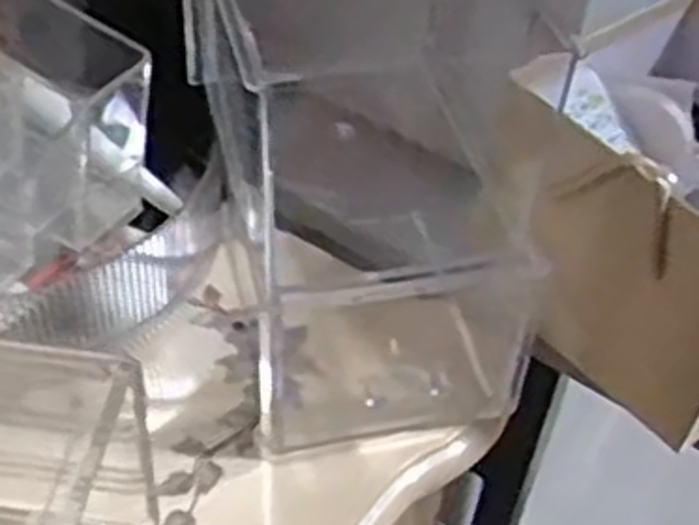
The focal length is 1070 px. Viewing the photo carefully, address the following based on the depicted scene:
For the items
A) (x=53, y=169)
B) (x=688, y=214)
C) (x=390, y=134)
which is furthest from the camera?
(x=390, y=134)

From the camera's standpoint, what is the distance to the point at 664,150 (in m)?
0.47

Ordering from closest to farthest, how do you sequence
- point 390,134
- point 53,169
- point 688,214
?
1. point 688,214
2. point 53,169
3. point 390,134

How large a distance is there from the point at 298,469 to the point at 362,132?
0.16 meters

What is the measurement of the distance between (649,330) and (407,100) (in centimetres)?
15.0

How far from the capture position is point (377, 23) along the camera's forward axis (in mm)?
457

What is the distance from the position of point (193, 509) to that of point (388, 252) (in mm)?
175

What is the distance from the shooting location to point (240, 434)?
0.45 m

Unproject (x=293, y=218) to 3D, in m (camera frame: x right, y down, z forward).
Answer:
(-0.028, -0.022, 0.548)

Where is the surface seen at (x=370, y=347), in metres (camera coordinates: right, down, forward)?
(0.009, 0.037, 0.471)

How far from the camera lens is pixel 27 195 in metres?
0.43

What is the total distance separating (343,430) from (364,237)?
0.12 metres

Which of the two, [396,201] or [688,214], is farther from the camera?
[396,201]

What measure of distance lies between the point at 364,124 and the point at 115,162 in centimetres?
11.7

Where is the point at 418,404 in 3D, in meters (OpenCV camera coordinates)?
(0.029, 0.060, 0.450)

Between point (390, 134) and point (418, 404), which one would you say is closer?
point (418, 404)

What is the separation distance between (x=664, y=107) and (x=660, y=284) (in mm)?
85

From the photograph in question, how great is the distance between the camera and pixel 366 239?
542 mm

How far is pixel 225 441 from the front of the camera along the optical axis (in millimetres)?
448

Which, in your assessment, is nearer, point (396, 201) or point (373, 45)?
point (373, 45)

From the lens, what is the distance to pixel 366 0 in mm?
456

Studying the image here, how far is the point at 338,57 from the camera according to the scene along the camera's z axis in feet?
1.54

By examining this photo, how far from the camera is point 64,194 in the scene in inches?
17.15
